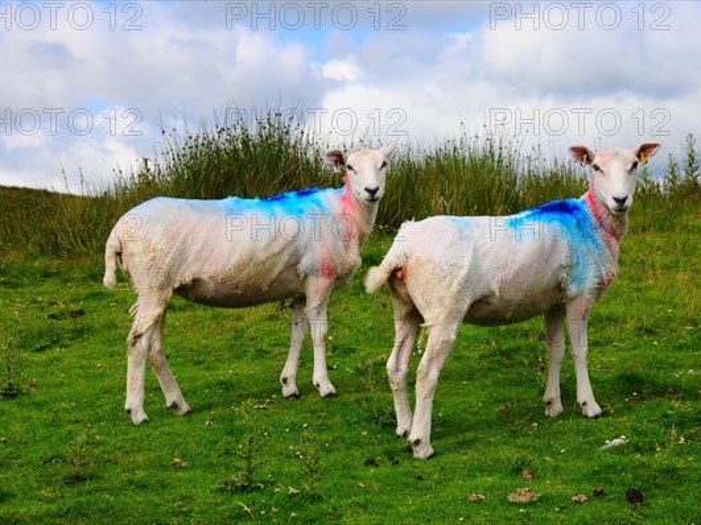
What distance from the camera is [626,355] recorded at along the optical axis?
39.8 feet

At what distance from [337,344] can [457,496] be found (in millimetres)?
5797

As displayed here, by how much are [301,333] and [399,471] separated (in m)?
3.02

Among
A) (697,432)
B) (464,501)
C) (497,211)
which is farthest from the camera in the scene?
(497,211)

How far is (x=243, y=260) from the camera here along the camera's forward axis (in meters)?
10.1

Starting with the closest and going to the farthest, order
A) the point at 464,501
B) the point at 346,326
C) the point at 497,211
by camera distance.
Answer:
the point at 464,501
the point at 346,326
the point at 497,211

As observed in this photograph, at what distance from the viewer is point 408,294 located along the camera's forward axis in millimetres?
8818

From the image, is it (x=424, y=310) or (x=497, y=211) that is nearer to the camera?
(x=424, y=310)

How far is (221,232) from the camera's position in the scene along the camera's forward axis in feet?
33.2

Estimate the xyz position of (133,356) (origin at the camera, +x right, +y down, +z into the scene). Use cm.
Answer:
(-213, 93, 1003)

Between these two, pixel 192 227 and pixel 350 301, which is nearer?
pixel 192 227

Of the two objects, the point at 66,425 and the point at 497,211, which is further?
the point at 497,211

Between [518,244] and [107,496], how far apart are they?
13.1 feet

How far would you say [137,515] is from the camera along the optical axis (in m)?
7.59

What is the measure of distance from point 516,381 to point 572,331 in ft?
6.03

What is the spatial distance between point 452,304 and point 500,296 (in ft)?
1.83

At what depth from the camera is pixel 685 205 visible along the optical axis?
20672 millimetres

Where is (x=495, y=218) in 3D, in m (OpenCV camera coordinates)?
(1.30, -0.40, 9.13)

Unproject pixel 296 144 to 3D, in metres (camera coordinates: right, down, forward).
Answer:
(-1.02, -2.22, 19.16)

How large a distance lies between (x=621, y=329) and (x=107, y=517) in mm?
7793

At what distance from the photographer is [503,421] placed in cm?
964

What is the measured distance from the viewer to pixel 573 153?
9717mm

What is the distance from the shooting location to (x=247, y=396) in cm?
1111
